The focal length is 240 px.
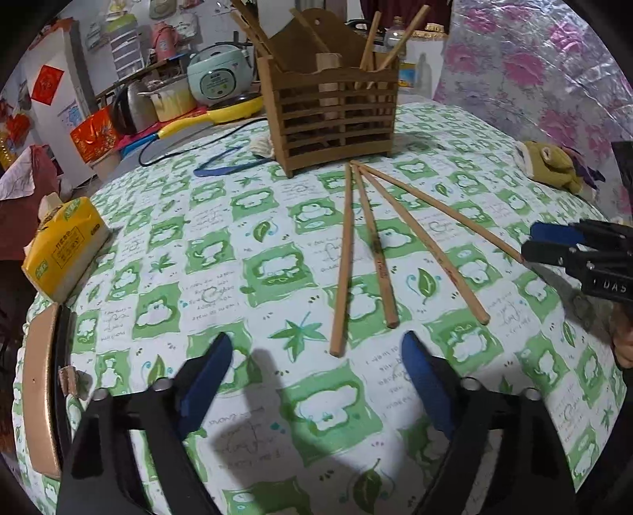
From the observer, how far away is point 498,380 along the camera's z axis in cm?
10.6

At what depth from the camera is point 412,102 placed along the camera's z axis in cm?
49.2

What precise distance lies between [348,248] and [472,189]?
0.587 ft

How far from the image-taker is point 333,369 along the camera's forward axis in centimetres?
12.4

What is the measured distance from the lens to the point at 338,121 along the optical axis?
22.8 centimetres

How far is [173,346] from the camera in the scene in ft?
0.44

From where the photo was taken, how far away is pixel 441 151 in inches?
11.35

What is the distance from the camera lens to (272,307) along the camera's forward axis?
0.15 m

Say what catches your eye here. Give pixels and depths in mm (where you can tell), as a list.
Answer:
- yellow tissue pack [65,247]
- slatted wooden utensil holder [332,119]: 225 mm
- round worktop [158,277]: 172 mm

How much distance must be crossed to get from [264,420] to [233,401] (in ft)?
0.07

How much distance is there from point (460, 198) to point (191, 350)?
0.28m

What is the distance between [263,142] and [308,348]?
0.27 meters

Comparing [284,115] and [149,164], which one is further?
[149,164]

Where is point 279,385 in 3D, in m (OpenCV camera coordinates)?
(-0.020, 0.062, 0.119)

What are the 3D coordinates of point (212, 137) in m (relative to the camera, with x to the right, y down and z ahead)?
(-0.206, -0.259, 0.394)

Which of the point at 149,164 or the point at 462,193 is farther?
the point at 149,164

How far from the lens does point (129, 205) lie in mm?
261
